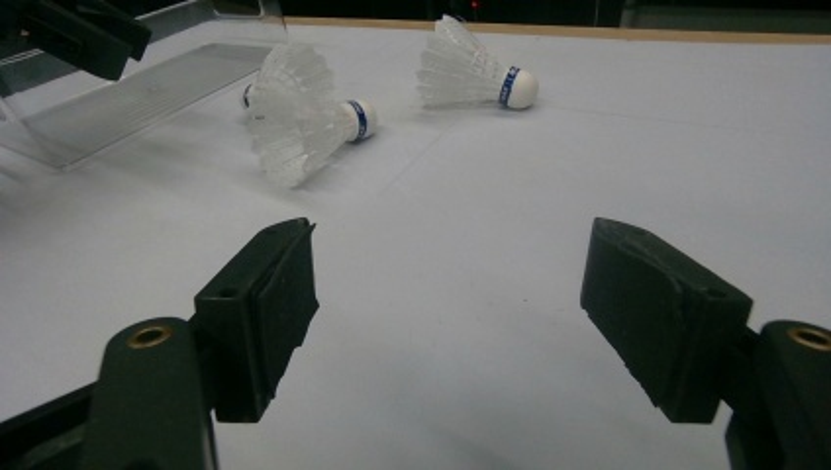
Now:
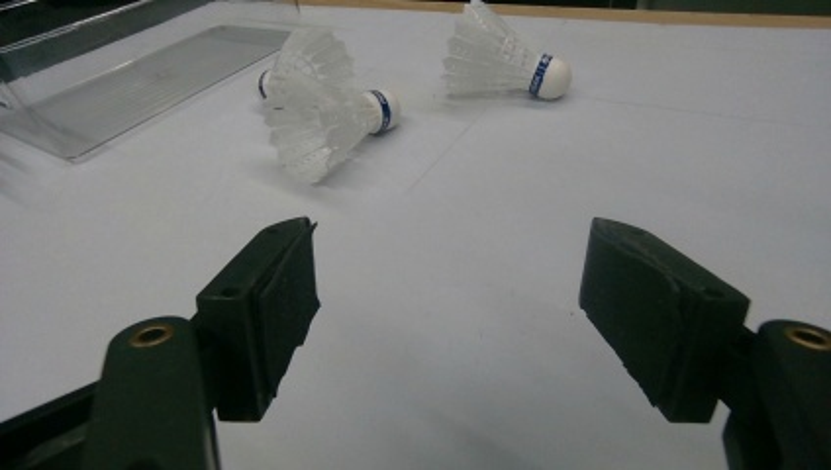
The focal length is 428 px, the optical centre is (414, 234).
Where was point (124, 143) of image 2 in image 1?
[114, 153]
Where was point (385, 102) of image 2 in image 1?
[361, 112]
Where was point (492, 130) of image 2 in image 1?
[464, 137]
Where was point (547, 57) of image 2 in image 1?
[515, 70]
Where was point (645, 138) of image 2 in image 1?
[605, 143]
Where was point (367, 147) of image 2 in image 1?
[344, 154]
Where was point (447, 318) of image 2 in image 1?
[411, 306]
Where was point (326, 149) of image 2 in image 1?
[305, 156]
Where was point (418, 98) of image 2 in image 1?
[396, 109]
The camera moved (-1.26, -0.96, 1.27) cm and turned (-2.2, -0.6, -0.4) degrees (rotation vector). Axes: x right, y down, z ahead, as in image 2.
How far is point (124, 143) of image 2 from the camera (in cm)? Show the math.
Match in image 1: (114, 153)
Lens distortion: small
Without the rotation = (114, 153) rotated by (2.2, 0.6, 0.4) degrees = (119, 134)
Parallax in y = 134 − 143 = -9 px, too small to triangulate
Depth ≈ 31.3 cm
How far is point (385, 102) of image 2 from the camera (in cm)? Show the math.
Match in image 1: (361, 112)
Lens distortion: small
Without the rotation = (361, 112) rotated by (2.2, 0.6, 0.4) degrees = (366, 94)
Parallax in x = 366 − 385 = -19 px
Pixels from centre = 366 − 414 = -48 px
Depth = (focal length × move right − pixels from centre × move ahead) / parallax = (428 × (-1.26) − (-48) × 1.27) / (-19) = (-539.28 − (-60.96)) / (-19) = -478.32 / (-19) = 25.2 cm
